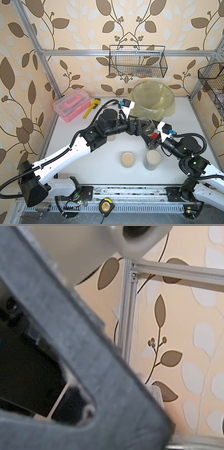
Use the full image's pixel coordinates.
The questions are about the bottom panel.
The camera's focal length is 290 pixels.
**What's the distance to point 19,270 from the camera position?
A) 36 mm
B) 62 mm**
B

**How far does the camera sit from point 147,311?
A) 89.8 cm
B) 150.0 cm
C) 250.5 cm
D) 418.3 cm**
A

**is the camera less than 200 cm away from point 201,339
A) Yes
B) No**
A

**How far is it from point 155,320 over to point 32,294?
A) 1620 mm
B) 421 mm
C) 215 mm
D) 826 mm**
D

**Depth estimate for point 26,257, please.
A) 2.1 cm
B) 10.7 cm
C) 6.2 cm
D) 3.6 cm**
C

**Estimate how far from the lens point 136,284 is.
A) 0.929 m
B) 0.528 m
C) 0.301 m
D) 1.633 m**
A

